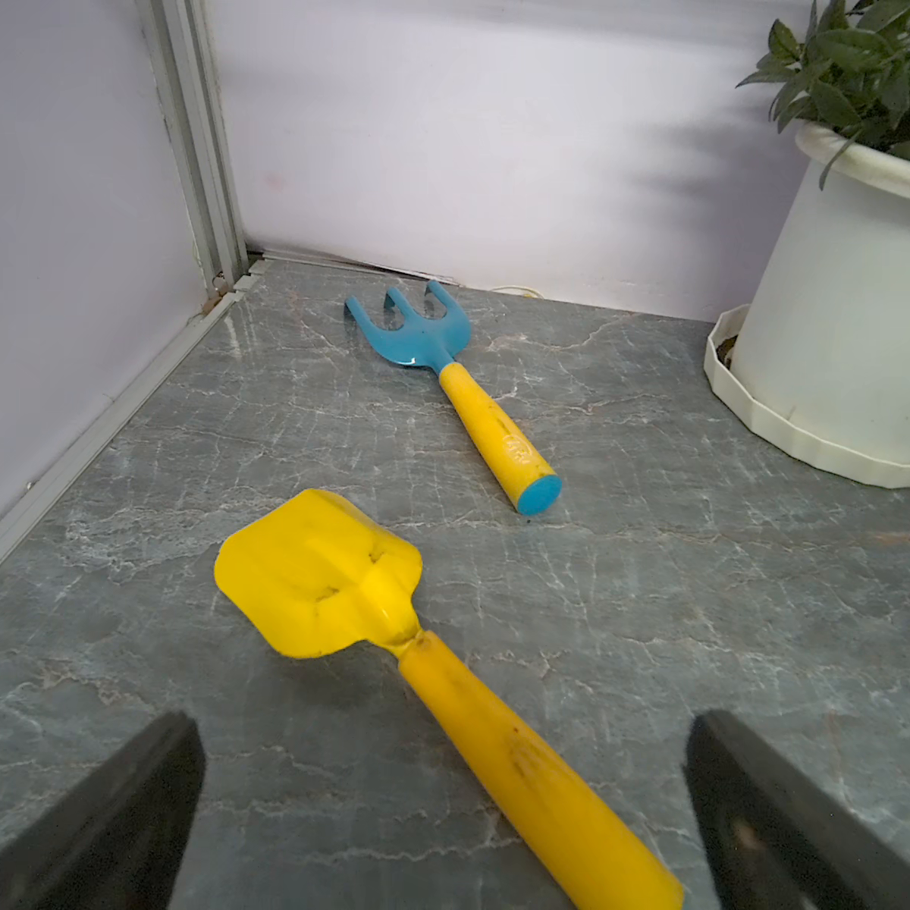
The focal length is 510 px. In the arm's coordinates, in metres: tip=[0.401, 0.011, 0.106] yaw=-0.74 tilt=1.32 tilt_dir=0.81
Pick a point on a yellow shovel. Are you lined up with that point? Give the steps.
Yellow shovel: at (319, 576)
Spot straight below the gripper: (417, 870)
Offset right in the picture ≈ -0.040 m
Offset up in the picture ≈ 0.081 m
Picture right, in the arm's axes = (cos(yaw), sin(yaw)) = (cos(-0.74), sin(-0.74)) = (0.738, -0.674)
Picture up, in the arm's axes = (-sin(yaw), cos(yaw)) = (0.674, 0.738)
Move = offset right × picture right + offset up × picture up = -0.040 × (0.738, -0.674) + 0.081 × (0.674, 0.738) = (0.025, 0.087) m
Goal = tip + move = (0.401, 0.011) + (0.025, 0.087) = (0.426, 0.098) m
Distance to move = √(0.025² + 0.087²) = 0.091 m
Lined up (within 0.02 m)? 0.091 ≥ 0.02, so no
